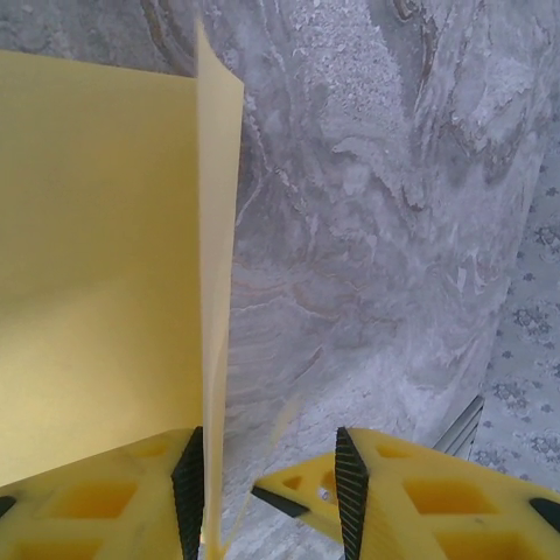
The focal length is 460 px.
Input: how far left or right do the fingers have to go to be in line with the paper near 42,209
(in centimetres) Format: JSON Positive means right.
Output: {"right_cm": -5.4}
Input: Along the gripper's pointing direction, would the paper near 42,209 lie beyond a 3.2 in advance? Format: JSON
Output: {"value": false}
